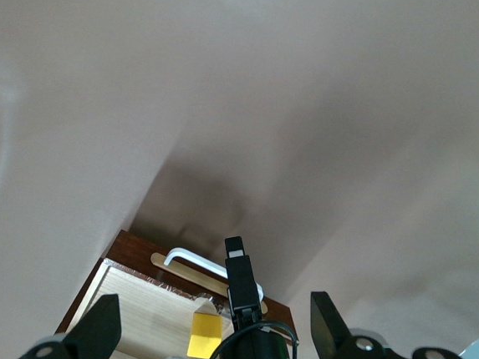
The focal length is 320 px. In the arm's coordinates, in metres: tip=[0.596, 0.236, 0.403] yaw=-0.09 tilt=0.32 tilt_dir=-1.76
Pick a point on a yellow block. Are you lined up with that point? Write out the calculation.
Yellow block: at (206, 327)
Spot straight below the gripper: (235, 114)
Offset right in the image: about -0.049 m
Offset up in the image: about -0.319 m
Image right, in the arm's axes = (cos(yaw), sin(yaw)) = (cos(-0.09), sin(-0.09)) = (0.996, -0.090)
Image up, in the arm's axes = (-sin(yaw), cos(yaw)) = (0.090, 0.996)
Move = offset right * image right + offset up * image up = -0.049 * (0.996, -0.090) + (-0.319) * (0.090, 0.996) = (-0.078, -0.313) m
Target = tip + move = (0.596, 0.236) + (-0.078, -0.313) = (0.518, -0.077) m
Distance to move = sqrt((-0.078)^2 + (-0.313)^2) = 0.323 m
Lined up (within 0.02 m)? 0.323 >= 0.02, so no
